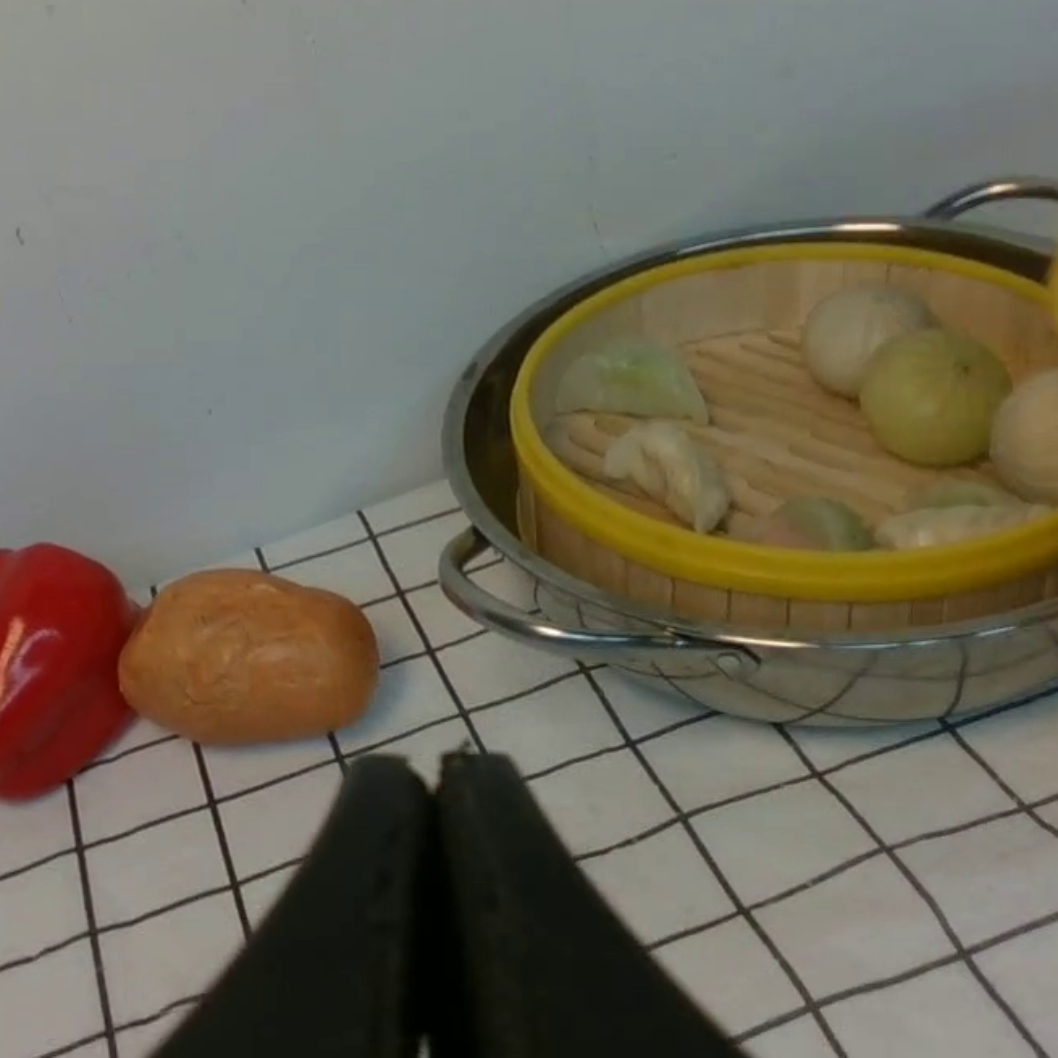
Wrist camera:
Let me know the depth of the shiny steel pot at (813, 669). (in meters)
0.45 m.
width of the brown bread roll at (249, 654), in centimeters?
9 cm.
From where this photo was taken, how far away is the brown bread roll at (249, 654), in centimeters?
50 cm.
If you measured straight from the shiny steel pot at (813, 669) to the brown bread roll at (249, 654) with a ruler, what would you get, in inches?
7 in.
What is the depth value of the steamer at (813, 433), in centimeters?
56 cm.
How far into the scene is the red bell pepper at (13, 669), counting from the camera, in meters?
0.51 m.
